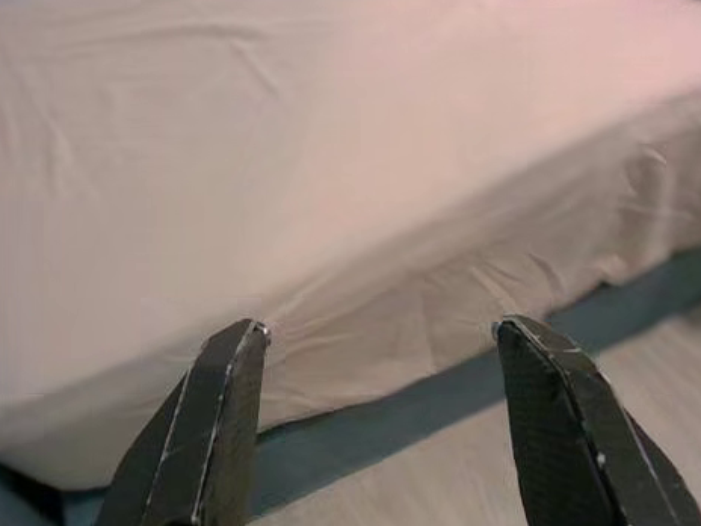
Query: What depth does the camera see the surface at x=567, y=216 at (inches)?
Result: 24.3 inches
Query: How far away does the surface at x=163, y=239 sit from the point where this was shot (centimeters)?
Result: 59.4 centimeters
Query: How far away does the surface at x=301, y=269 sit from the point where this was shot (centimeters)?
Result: 54.8 centimeters
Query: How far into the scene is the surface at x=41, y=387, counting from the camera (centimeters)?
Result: 51.2 centimeters
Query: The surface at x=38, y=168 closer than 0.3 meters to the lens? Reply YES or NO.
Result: NO
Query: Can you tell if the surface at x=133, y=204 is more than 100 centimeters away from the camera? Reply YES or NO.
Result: NO
